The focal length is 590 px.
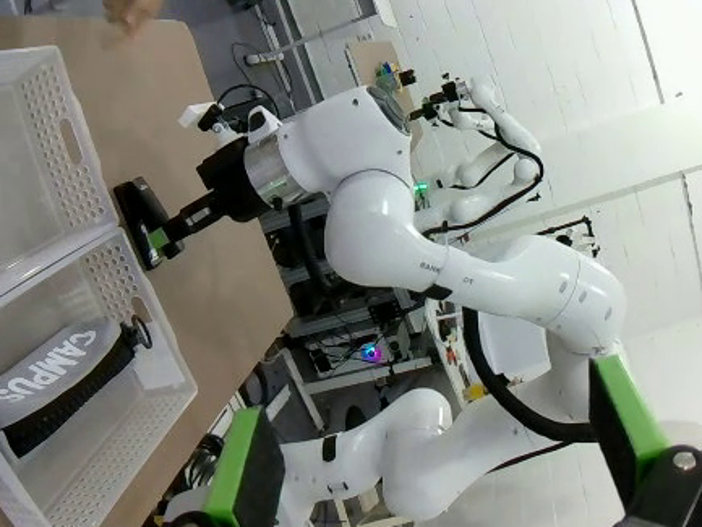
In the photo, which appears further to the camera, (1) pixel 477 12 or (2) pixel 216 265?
(1) pixel 477 12

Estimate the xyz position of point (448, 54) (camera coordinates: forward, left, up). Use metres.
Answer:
(3.789, -0.644, 1.418)

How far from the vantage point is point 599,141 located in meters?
3.76

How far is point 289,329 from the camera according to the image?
294.6 cm

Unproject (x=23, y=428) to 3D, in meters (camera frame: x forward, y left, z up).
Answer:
(0.417, 0.268, -0.136)

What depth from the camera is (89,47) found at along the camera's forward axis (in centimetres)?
72.5

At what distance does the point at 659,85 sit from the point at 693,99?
0.28m

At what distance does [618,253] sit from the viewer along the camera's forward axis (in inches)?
158.48

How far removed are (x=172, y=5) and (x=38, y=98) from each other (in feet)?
8.20

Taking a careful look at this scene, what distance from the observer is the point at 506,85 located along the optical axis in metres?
3.77

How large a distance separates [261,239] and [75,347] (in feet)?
1.90

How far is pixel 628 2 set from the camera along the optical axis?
3.33 metres

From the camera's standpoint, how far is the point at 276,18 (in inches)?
152.41

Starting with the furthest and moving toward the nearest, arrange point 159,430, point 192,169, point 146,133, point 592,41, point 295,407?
point 592,41
point 295,407
point 192,169
point 146,133
point 159,430

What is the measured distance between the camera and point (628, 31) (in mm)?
3408

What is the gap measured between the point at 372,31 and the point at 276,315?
9.831ft

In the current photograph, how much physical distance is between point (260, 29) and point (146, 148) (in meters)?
3.28

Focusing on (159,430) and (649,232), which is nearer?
(159,430)

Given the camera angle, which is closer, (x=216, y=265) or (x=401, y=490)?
(x=401, y=490)

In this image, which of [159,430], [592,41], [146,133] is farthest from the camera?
[592,41]

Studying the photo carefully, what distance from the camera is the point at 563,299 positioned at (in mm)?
621

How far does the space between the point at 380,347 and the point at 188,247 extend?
2115mm

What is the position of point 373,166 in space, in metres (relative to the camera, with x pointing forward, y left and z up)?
(0.626, -0.024, 0.104)
